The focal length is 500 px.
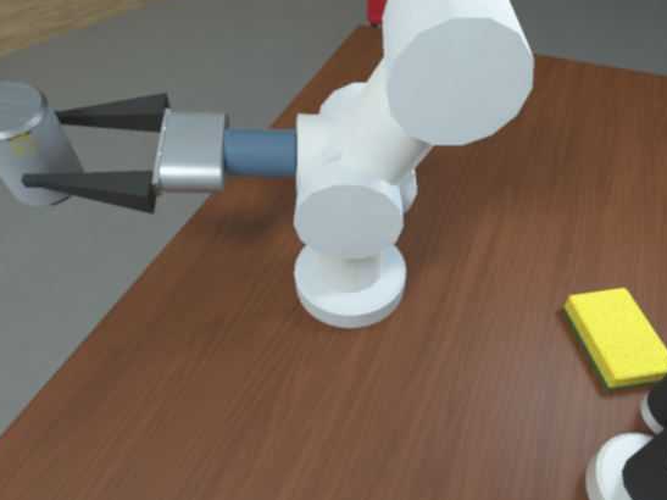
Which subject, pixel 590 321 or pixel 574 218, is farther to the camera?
pixel 574 218

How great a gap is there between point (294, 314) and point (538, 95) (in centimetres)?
62.2

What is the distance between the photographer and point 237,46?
2.707 m

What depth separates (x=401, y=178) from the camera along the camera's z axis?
1.537 ft

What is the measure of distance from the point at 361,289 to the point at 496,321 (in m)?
0.167

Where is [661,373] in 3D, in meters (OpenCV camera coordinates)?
(0.339, 0.128, 0.528)

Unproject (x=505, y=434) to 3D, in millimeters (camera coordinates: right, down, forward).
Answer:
(174, 188, 515)

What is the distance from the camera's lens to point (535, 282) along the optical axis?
2.094ft

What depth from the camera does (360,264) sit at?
553 millimetres

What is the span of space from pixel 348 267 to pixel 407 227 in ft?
0.593

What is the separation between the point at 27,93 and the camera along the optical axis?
0.459 m

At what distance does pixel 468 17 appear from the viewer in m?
0.326

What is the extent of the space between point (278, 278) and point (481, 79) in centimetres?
37.8

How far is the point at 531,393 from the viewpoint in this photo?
0.543m

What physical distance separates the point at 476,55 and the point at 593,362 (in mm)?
385

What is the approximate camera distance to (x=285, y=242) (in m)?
0.694

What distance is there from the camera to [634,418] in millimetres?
523

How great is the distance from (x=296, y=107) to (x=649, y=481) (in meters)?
0.739

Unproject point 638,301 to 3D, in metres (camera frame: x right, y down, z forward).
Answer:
(0.369, 0.063, 0.615)
